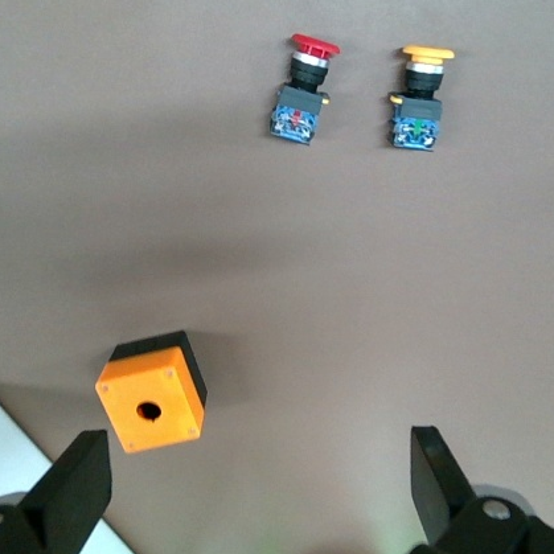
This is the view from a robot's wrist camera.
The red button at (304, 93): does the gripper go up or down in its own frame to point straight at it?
up

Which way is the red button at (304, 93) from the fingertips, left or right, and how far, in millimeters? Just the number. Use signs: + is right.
21

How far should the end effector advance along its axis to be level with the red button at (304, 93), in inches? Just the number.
9.7

